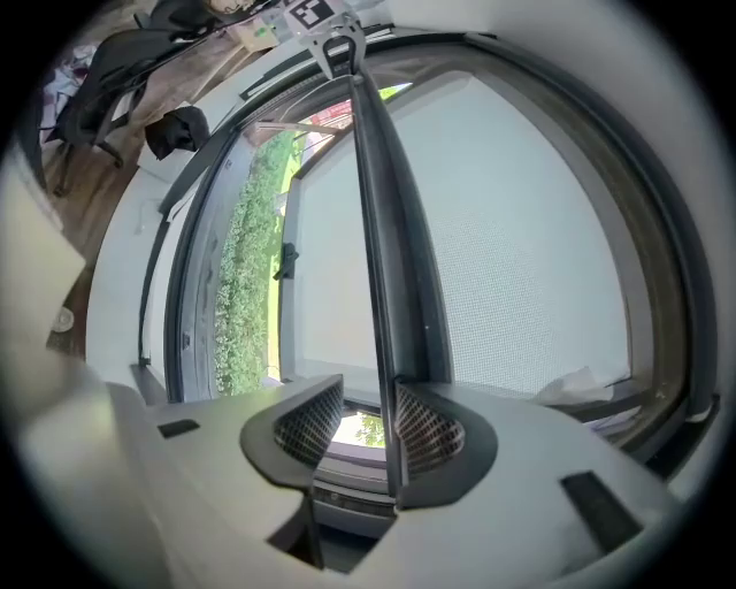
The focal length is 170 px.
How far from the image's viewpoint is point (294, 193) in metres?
0.633

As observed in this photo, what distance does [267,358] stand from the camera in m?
3.451

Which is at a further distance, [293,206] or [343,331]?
[293,206]

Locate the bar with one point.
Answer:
(385, 207)

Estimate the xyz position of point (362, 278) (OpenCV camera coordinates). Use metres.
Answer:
(-0.013, -0.025, 0.379)

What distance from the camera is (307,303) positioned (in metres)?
0.490

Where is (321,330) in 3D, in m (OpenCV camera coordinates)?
(-0.123, 0.105, 0.437)

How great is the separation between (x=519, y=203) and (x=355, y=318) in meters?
0.375

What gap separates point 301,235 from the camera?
0.568m

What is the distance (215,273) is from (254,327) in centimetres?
376.7

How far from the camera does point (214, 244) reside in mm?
361

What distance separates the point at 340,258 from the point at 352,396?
1.051ft

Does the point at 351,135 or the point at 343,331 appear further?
the point at 351,135

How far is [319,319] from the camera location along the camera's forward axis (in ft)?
1.473

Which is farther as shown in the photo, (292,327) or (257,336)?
(257,336)

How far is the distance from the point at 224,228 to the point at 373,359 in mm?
521

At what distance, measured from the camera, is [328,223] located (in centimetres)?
48.8

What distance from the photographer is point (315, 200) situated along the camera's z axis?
55.7 cm
